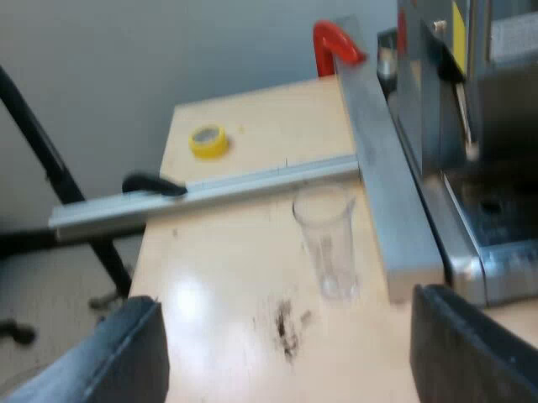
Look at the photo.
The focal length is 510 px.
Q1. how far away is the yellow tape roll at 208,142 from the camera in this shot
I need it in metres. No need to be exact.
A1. 0.72 m

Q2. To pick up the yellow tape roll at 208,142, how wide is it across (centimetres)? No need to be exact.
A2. 5 cm

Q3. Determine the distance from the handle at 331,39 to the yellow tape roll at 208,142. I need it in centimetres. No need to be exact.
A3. 24 cm

